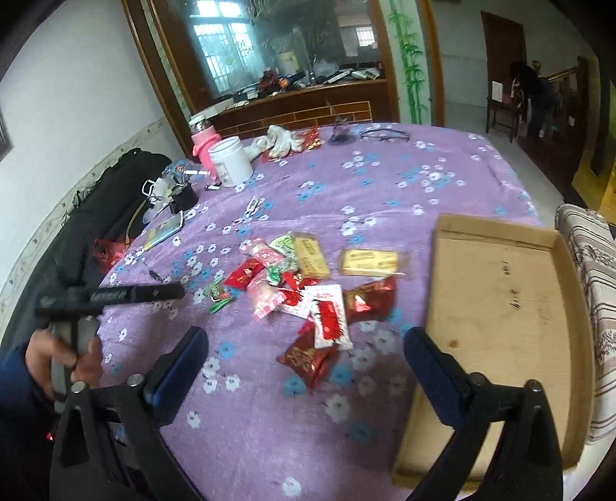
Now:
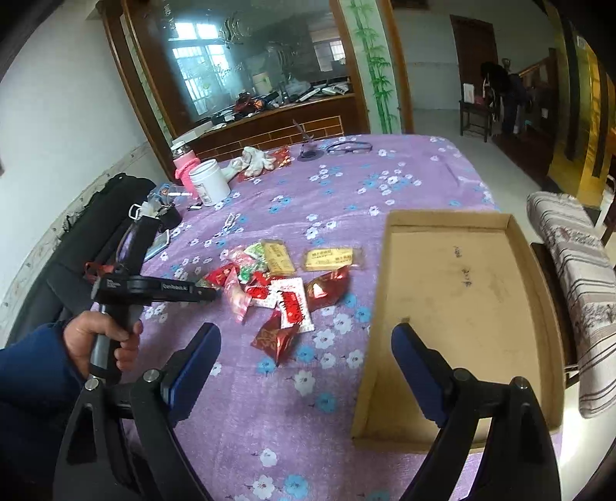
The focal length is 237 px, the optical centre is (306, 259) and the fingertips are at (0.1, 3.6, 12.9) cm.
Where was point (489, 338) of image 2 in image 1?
[530, 368]
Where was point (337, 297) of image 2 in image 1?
[382, 312]
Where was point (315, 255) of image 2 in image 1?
[355, 256]
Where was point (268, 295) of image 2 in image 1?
[299, 302]
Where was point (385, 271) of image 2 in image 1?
[432, 283]
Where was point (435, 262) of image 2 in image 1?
[483, 278]
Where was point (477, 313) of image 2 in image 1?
[523, 340]
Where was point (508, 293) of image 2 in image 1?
[552, 320]
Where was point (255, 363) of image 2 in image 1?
[281, 381]
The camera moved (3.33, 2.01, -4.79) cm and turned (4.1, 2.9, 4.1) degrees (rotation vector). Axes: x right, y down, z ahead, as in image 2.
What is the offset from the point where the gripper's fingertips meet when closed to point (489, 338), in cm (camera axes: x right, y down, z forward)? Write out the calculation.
In image 1: (530, 368)
Lens distortion: too large to triangulate
Depth by eye ≈ 18.8 cm
Right of the camera ≈ 19.7 cm
Down from the camera ≈ 8.6 cm
Offset = (right, down, depth) - fingertips = (19.7, 8.6, 18.8) - (0.1, 3.6, 12.9) = (19.6, 5.0, 5.9) cm
Would the fingertips close on that exact spot? no
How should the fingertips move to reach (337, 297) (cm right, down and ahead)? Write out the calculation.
In image 1: (382, 312)
Lens distortion: too large to triangulate
Depth by eye ≈ 27.2 cm
Right of the camera ≈ 3.7 cm
Down from the camera ≈ 4.5 cm
Offset = (right, down, depth) - fingertips = (3.7, 4.5, 27.2) - (0.1, 3.6, 12.9) = (3.6, 0.9, 14.3) cm
Would the fingertips close on that exact spot? no
